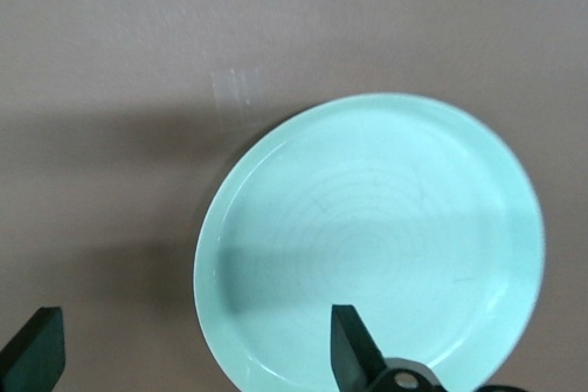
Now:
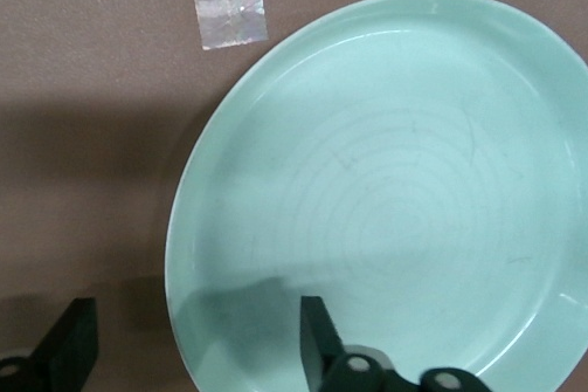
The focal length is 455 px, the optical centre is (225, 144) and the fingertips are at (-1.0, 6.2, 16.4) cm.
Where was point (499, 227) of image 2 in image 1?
[446, 255]
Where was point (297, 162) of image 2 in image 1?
[287, 203]
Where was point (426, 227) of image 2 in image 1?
[386, 254]
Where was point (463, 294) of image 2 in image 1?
[416, 299]
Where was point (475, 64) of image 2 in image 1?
[421, 138]
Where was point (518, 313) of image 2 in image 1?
[463, 319]
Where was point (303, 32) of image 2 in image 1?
[289, 118]
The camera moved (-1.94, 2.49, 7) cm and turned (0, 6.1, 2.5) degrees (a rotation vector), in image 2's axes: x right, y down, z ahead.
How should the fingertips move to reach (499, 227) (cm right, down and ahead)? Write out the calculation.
Same point in image 1: (446, 255)
Lens distortion: small
With the camera's turn undone = (446, 255) rotated by (0, -6.1, -2.5) degrees = (393, 242)
Parallax in x = 393 - 499 = -106 px
Pixels from centre = 393 - 225 = 168 px
Depth = (focal length * move right - pixels from centre * move ahead) / parallax = (455 * (-1.94) - 168 * 7) / (-106) = (-882.7 - 1176) / (-106) = -2058.7 / (-106) = 19.4 cm
Right of the camera = (x - centre x) * depth / focal length = (499 - 225) * 19.4 / 455 = 11.7 cm
Down from the camera = (y - centre y) * depth / focal length = (227 - 144) * 19.4 / 455 = 3.5 cm
Offset = (right, down, depth) - fingertips = (11.7, 3.5, 19.4) - (-1.0, 6.2, 16.4) = (12.7, -2.7, 3.0) cm
Is that point where the fingertips would close? no
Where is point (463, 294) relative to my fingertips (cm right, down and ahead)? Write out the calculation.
Same point in image 1: (416, 299)
Lens distortion: small
With the camera's turn undone = (416, 299) rotated by (0, -6.1, -2.5) degrees = (367, 286)
Parallax in x = 367 - 463 = -96 px
Pixels from centre = 367 - 225 = 142 px
Depth = (focal length * move right - pixels from centre * move ahead) / parallax = (455 * (-1.94) - 142 * 7) / (-96) = (-882.7 - 994) / (-96) = -1876.7 / (-96) = 19.5 cm
Right of the camera ~ 10.3 cm
Down from the camera ~ 6.5 cm
Offset = (right, down, depth) - fingertips = (10.3, 6.5, 19.5) - (-1.0, 6.2, 16.4) = (11.3, 0.3, 3.1) cm
Is that point where the fingertips would close? no
